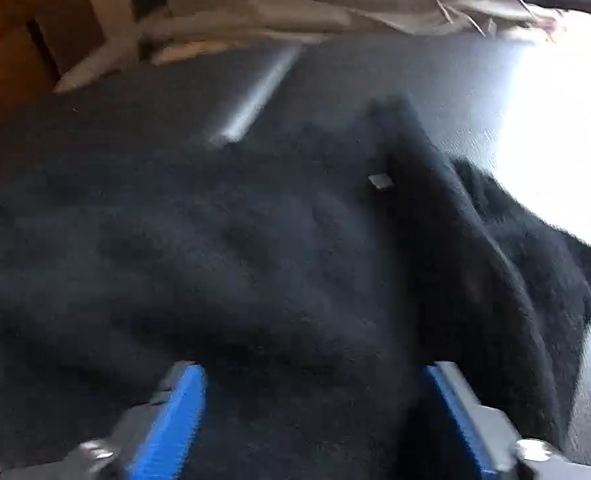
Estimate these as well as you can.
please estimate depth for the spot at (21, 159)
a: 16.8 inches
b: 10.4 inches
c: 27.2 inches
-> a
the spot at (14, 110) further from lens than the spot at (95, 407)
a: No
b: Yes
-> b
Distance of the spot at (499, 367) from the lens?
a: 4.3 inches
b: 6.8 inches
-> a
